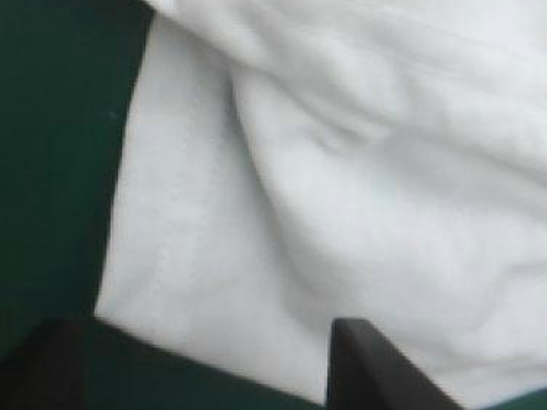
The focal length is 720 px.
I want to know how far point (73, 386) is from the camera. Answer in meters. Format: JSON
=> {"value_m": 0.110}
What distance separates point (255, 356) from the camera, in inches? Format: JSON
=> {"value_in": 6.3}
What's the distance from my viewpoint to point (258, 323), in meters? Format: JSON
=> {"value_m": 0.158}
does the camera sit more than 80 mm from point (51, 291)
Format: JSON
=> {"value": true}
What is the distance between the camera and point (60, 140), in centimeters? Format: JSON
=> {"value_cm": 14.1}
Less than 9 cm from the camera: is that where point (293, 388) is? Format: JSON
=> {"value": false}
